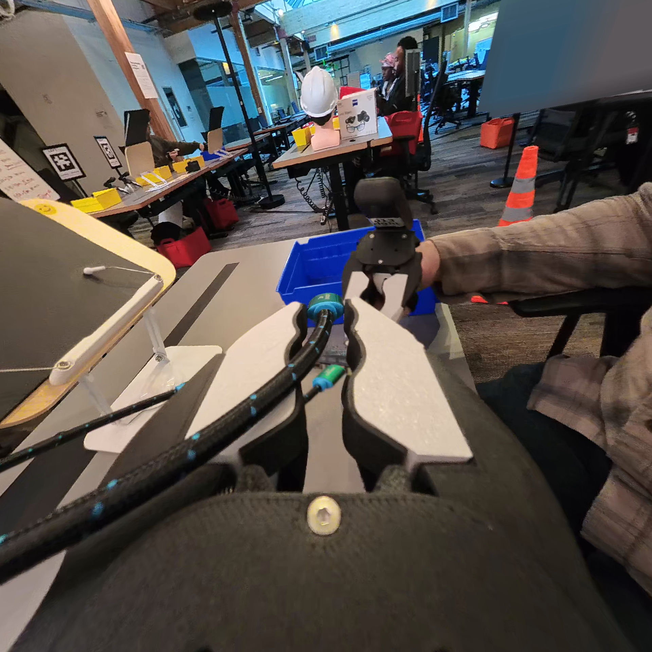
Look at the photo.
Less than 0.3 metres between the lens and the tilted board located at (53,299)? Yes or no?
no
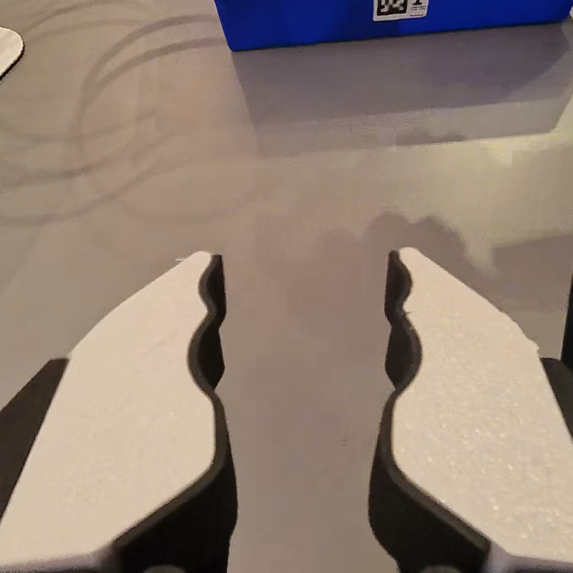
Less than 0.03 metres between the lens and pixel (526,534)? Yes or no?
no
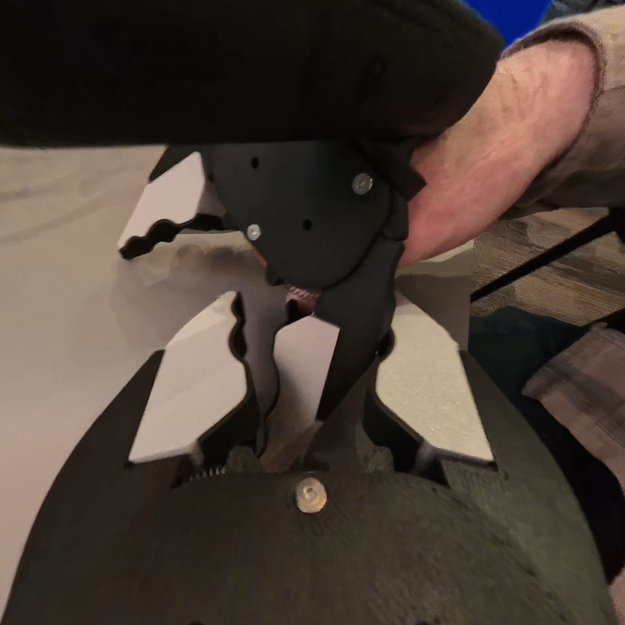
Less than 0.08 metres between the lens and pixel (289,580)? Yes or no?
yes
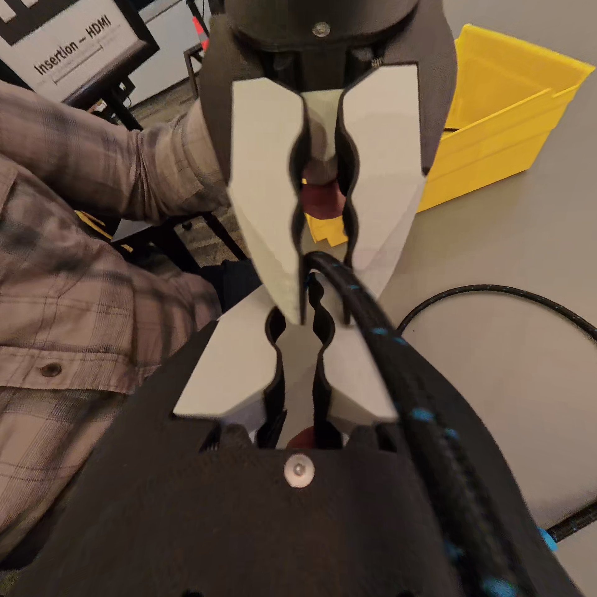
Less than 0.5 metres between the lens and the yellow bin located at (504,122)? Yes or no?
yes
